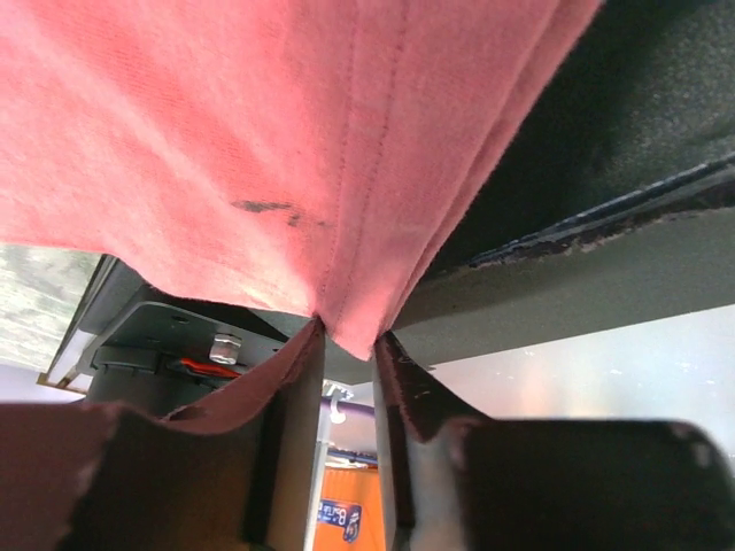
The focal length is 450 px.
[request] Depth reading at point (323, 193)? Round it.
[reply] 0.09 m
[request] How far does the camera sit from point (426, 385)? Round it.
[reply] 0.09 m
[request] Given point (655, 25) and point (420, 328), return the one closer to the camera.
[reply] point (655, 25)
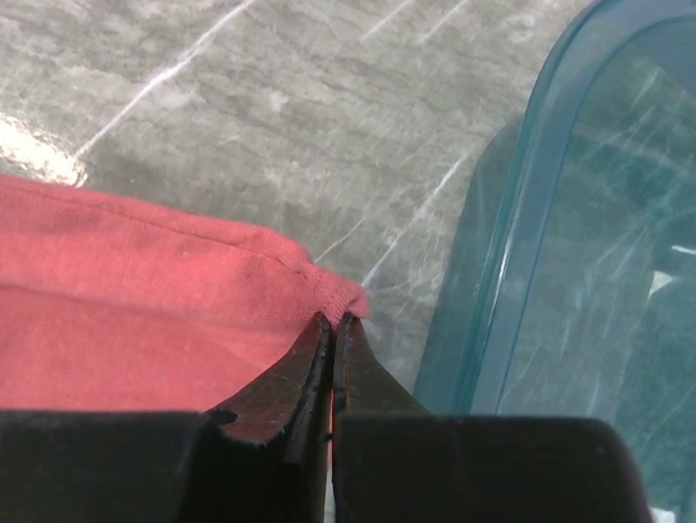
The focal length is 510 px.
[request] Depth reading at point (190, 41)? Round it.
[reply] 0.20 m
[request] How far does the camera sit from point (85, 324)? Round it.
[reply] 0.19 m
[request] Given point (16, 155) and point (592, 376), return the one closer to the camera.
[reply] point (16, 155)
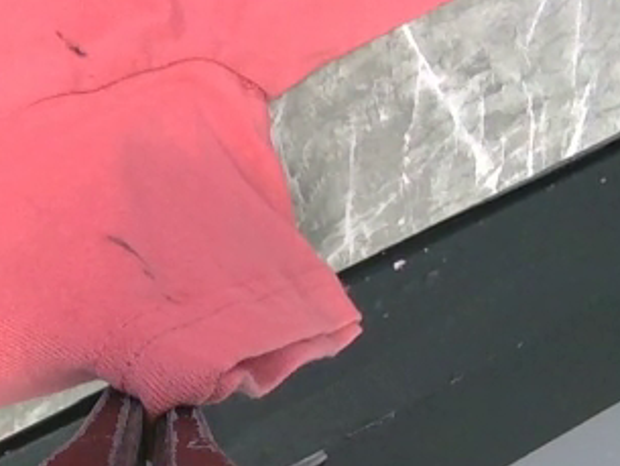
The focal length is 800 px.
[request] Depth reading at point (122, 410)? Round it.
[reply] 0.12 m
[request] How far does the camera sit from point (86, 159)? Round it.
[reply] 0.26 m
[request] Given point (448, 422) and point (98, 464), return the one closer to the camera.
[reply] point (98, 464)
